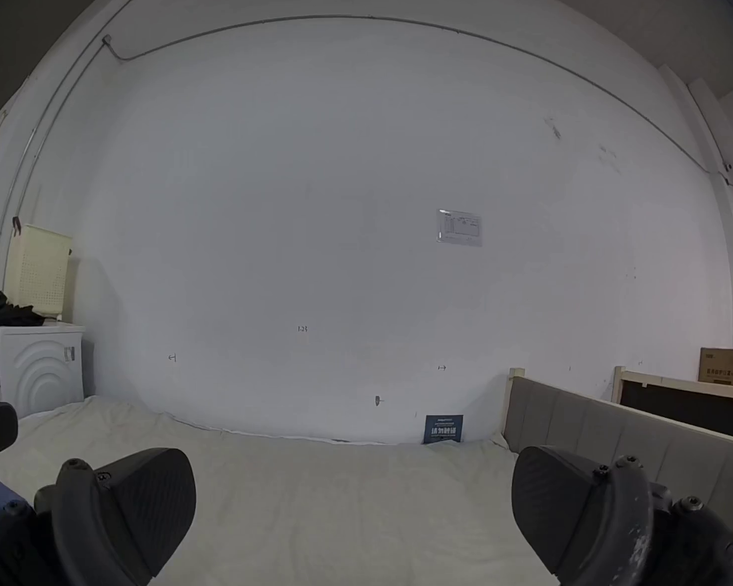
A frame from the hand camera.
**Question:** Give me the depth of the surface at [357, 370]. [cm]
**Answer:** Around 114.5 cm

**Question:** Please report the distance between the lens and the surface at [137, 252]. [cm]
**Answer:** Around 115.7 cm

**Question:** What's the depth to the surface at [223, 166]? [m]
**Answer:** Around 1.227 m

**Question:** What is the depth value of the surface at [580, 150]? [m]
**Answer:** Around 1.366 m

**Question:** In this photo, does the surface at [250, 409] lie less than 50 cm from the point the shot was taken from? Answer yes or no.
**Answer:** No

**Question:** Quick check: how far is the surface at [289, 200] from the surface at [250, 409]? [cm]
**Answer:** Around 94.6 cm

